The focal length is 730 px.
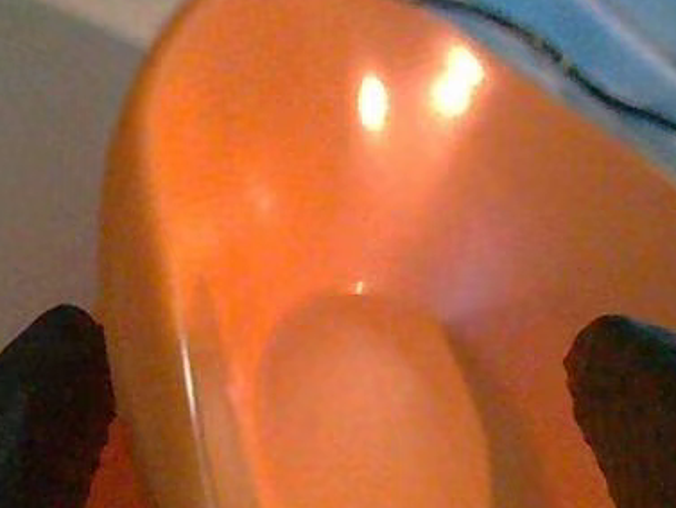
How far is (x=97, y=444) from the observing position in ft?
0.273

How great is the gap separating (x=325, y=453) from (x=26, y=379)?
8.9 cm

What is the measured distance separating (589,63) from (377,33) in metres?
0.297

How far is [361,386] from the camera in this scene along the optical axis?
0.535 feet

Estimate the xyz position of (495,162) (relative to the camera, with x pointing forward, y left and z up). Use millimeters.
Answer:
(193, -40, 23)

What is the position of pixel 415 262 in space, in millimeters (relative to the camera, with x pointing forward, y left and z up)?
(186, -19, -3)

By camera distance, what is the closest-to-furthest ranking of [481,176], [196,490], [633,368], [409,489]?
[196,490] → [633,368] → [409,489] → [481,176]

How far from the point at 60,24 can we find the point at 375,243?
0.112m

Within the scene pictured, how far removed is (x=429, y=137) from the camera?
0.183 m

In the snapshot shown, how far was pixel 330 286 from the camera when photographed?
172mm

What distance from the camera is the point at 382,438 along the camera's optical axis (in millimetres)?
158

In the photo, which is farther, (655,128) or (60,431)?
(655,128)

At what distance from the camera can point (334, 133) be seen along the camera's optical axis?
0.166 metres

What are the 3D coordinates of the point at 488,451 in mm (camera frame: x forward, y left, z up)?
(173, -36, -47)

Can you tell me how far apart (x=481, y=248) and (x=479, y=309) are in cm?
1.6

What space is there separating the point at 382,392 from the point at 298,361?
2.2 centimetres

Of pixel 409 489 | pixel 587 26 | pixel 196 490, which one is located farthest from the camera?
pixel 587 26

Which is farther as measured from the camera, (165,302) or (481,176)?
(481,176)

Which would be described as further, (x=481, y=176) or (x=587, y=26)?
(x=587, y=26)

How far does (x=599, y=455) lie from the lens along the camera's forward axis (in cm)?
9.4

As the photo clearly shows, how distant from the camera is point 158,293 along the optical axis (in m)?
0.083

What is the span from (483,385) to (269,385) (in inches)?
2.37

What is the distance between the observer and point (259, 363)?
0.497 ft
